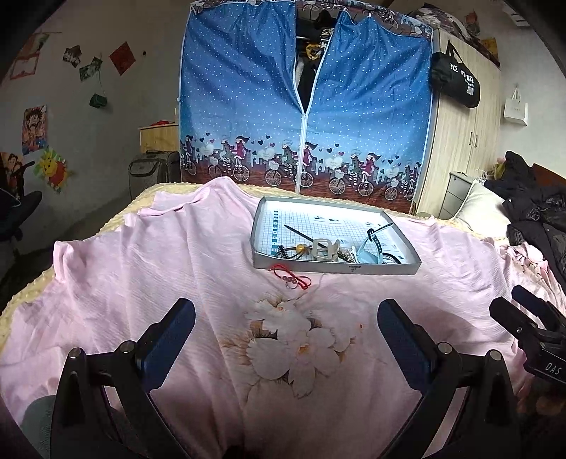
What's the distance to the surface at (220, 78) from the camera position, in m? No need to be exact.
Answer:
0.94 metres
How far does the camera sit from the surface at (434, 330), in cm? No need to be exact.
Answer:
25 centimetres
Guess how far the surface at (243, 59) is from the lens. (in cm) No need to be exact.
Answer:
88 centimetres
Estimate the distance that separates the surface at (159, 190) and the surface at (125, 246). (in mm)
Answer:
394 millimetres
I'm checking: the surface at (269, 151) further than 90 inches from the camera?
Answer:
no
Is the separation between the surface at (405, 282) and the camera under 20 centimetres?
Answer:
no
